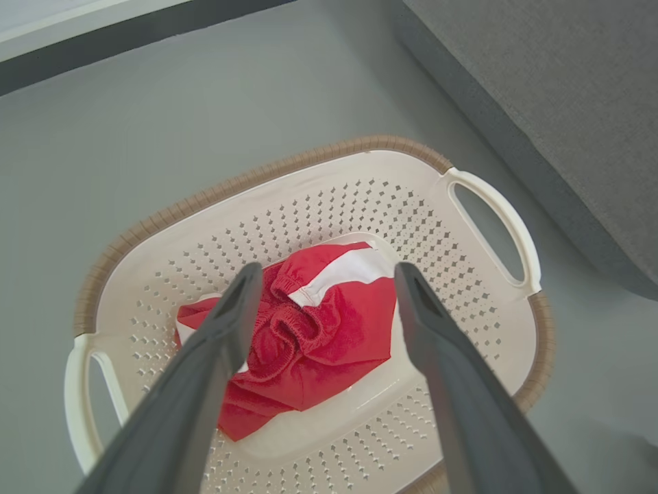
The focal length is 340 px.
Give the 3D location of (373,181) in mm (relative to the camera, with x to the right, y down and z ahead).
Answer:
(42, -60, 303)

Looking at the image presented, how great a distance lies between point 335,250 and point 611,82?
0.261 meters

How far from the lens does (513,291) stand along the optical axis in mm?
242

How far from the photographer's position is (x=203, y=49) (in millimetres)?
447

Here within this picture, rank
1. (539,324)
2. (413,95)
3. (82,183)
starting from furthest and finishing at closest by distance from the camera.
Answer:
(413,95) > (82,183) > (539,324)

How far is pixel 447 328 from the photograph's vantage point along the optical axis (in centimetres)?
8.2

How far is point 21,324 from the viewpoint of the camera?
30.3cm

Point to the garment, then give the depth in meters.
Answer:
(312,329), 0.287 meters

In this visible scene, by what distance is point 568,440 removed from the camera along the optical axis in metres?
0.344

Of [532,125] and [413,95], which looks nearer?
[532,125]

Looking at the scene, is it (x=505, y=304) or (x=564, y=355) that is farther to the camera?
(x=564, y=355)

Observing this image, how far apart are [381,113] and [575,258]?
12.58 inches

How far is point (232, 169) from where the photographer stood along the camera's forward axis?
0.394 m

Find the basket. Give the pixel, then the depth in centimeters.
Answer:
(298, 165), 26.3 centimeters

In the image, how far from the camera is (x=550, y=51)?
27.5 centimetres

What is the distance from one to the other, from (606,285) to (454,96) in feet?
1.028

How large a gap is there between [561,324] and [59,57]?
708 mm

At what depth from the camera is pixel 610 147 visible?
268 millimetres

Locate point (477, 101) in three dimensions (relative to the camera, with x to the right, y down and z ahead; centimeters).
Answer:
(16.4, -16.0, 36.4)
